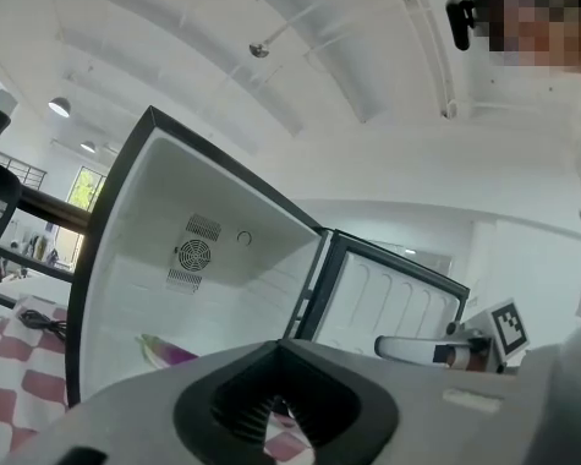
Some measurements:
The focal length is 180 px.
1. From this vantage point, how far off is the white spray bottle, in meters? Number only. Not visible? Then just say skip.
skip
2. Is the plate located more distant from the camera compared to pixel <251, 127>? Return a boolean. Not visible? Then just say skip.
skip
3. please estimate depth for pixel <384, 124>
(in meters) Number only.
2.51
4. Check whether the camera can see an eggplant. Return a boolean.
True
